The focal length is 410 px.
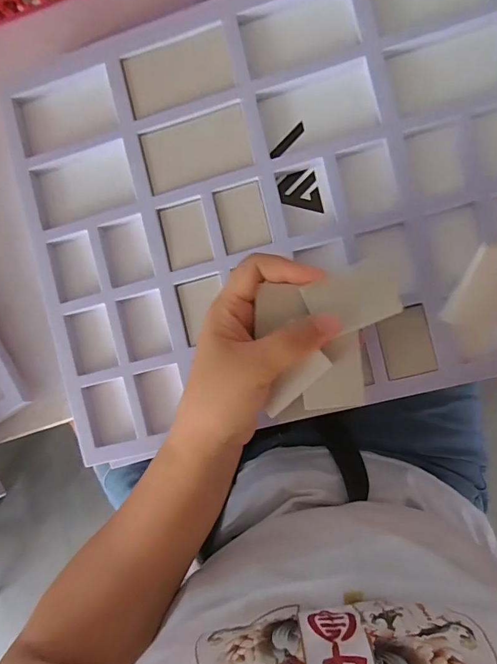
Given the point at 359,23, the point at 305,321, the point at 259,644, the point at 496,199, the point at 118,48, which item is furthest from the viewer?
the point at 118,48

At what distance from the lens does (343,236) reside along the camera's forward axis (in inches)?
12.89

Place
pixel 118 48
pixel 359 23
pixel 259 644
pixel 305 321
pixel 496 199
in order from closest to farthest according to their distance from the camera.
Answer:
1. pixel 259 644
2. pixel 305 321
3. pixel 496 199
4. pixel 359 23
5. pixel 118 48

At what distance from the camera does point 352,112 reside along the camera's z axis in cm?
33.9

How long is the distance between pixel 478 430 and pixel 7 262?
50.2cm

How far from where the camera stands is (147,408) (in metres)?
0.357

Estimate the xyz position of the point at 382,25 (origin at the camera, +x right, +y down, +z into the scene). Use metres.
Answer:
(0.107, -0.238, 0.338)

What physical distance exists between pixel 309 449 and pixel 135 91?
346mm

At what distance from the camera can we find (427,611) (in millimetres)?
183

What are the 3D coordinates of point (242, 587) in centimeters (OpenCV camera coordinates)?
(-0.4, 16.0, 24.0)

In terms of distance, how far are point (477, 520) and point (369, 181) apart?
0.318m

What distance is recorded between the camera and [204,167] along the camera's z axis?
0.353 metres

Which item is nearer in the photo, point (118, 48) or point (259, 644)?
point (259, 644)

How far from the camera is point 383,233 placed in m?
0.323

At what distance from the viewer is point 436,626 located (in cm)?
17.1

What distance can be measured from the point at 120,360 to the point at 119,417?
0.165ft

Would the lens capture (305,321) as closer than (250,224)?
Yes

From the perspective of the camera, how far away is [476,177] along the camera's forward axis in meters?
0.318

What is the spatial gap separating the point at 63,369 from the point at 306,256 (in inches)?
9.02

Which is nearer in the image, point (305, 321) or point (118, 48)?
point (305, 321)

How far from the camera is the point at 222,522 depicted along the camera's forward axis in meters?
0.334

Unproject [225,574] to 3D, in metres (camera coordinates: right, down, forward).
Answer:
(-0.015, 0.163, 0.261)

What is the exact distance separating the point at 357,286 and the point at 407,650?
189 millimetres
